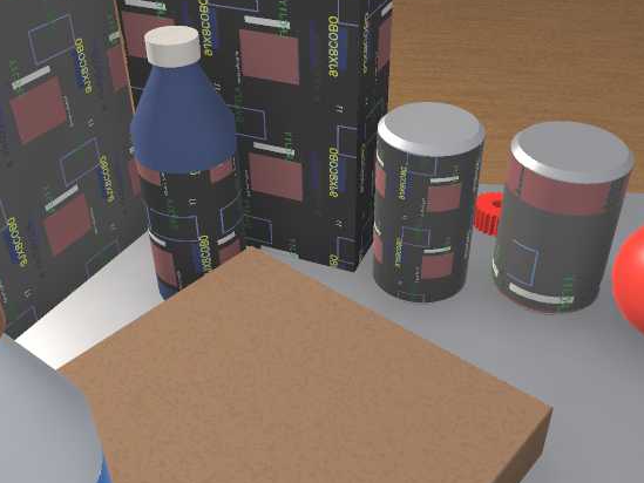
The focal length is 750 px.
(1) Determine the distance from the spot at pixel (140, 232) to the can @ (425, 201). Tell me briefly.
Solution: It's about 233 millimetres.
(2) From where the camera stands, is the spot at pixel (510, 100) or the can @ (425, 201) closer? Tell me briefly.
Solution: The can @ (425, 201) is closer.
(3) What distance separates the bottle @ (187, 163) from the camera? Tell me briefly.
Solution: Roughly 441 millimetres.
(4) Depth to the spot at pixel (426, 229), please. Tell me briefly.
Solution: That's 469 millimetres.
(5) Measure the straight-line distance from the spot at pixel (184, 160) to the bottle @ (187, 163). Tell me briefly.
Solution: Best guess: 3 millimetres.
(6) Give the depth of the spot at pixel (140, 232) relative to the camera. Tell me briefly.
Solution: Looks like 575 millimetres.
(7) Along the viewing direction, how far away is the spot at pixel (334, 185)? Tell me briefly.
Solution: That's 502 millimetres.
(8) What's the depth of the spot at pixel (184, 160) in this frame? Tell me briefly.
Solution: 440 millimetres.
